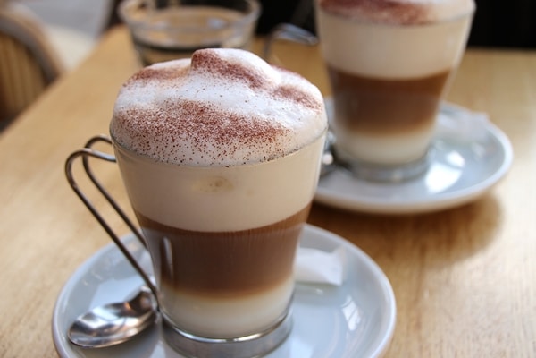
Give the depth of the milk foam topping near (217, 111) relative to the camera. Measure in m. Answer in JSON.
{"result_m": 0.389}
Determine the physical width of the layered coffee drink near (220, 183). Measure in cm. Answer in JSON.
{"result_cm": 7.1}
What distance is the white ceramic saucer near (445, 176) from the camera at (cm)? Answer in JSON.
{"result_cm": 58.0}
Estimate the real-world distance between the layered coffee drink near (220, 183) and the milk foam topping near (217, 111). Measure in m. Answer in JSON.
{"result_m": 0.027}
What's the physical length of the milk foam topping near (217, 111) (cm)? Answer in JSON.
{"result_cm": 7.8}
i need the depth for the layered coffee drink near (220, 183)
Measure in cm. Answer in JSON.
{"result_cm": 38.5}
